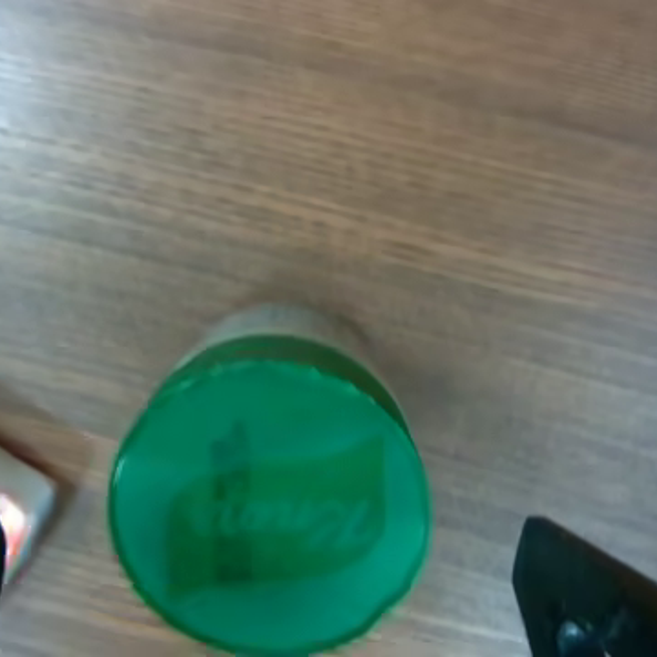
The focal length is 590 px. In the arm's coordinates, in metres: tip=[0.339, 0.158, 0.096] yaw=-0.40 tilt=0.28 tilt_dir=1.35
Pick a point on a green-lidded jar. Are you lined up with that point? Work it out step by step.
Green-lidded jar: at (269, 502)
Spot straight below the gripper: (262, 497)
Gap right in the image ~ 0.002 m
Gap up in the image ~ -0.001 m
Image right, in the arm's axes = (cos(yaw), sin(yaw)) = (cos(-0.40), sin(-0.40)) = (0.921, -0.389)
Image up, in the arm's axes = (-sin(yaw), cos(yaw)) = (0.389, 0.921)
Move = gap right * image right + gap up * image up = 0.002 * (0.921, -0.389) + (-0.001) * (0.389, 0.921) = (0.001, -0.002) m
Goal = tip + move = (0.339, 0.158) + (0.001, -0.002) = (0.340, 0.156) m
Distance to move = sqrt(0.001**2 + (-0.002)**2) = 0.002 m
Lined up (within 0.02 m)? 0.002 < 0.02, so yes
